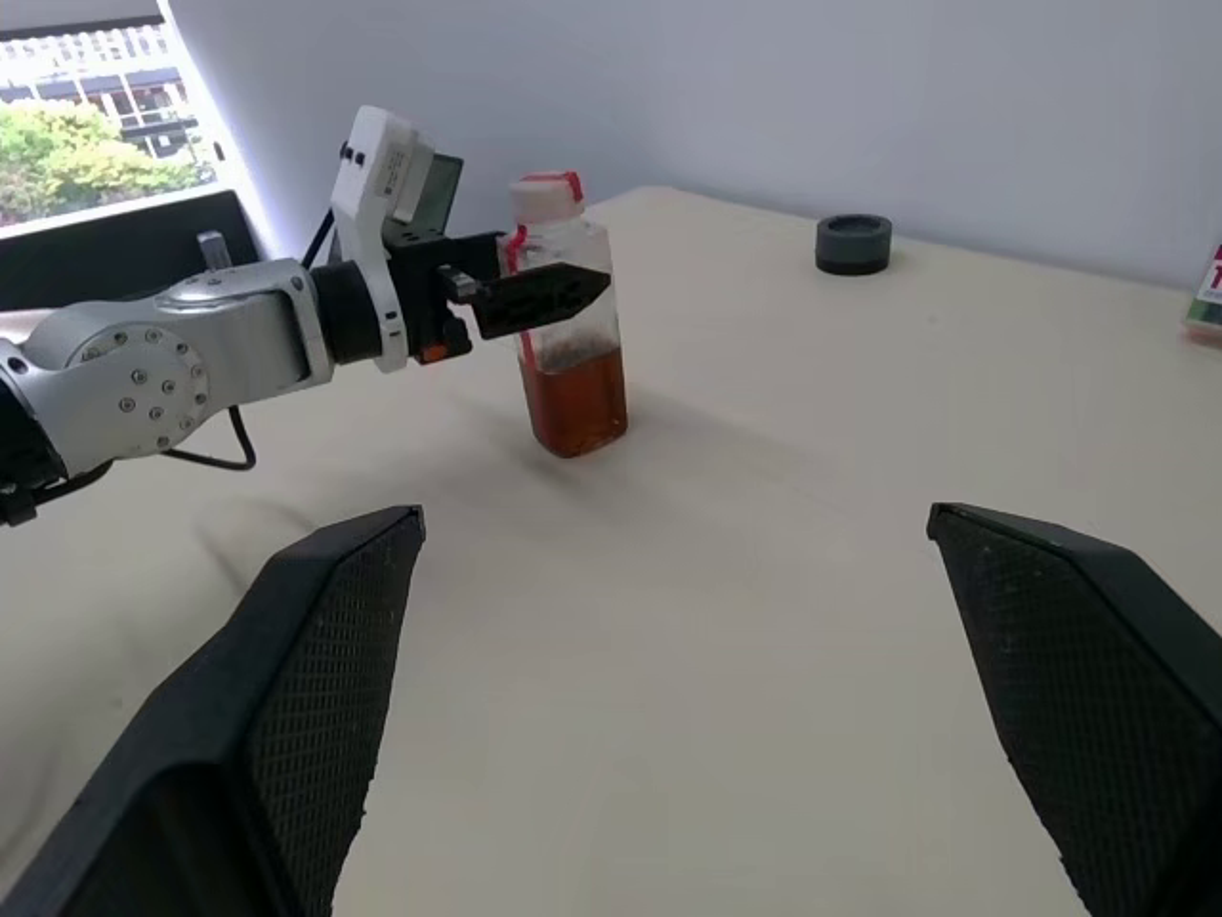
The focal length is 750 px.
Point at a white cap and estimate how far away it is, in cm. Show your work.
Location: (545, 195)
Endpoints: (513, 201), (583, 192)
Span in pixels = √((583 − 513)² + (201 − 192)²) = 71 px
True span ≈ 3.5 cm
Depth = focal length × true span / span in pixels = 750 × 3.5 / 71 = 37.0 cm
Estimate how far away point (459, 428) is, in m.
0.49
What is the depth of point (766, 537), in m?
0.38
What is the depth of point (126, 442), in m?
0.31
